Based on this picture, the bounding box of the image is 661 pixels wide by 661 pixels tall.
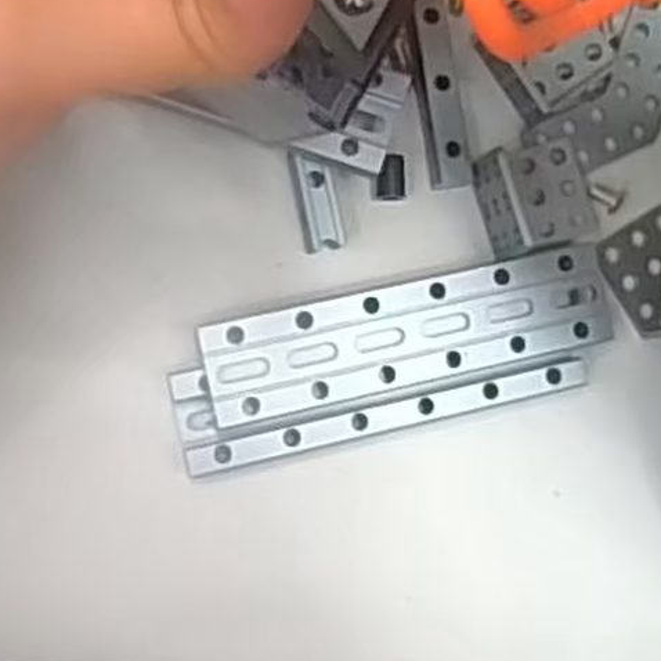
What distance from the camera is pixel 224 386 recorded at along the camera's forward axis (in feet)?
0.779

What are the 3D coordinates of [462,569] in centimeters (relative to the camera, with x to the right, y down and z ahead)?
(3.0, 5.6, 25.5)

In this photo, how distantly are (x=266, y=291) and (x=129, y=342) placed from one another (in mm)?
34

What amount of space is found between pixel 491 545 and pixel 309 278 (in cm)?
7.6

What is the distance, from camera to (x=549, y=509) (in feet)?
0.863

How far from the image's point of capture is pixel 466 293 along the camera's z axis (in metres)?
0.252

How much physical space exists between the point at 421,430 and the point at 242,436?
0.137 feet

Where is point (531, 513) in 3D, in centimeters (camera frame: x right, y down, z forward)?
(4.8, 4.4, 26.1)

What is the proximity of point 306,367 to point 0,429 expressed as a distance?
70mm

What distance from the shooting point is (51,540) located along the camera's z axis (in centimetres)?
23.8

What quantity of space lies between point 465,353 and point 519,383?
0.015 metres

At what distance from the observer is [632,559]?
0.879 feet

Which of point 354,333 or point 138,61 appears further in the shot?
point 354,333

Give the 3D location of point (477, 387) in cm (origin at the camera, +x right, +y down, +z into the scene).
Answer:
(3.4, 1.3, 25.3)

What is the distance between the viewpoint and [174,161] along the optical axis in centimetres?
24.8

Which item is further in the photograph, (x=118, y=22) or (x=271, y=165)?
(x=271, y=165)

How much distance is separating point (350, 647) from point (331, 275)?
0.085m

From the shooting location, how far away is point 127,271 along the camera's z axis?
0.247 m

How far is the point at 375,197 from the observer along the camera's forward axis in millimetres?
257

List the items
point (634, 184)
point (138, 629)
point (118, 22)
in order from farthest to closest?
point (634, 184), point (138, 629), point (118, 22)

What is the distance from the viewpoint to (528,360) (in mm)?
255

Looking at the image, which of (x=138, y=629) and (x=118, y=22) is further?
(x=138, y=629)

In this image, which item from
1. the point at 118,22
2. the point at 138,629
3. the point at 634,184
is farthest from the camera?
the point at 634,184
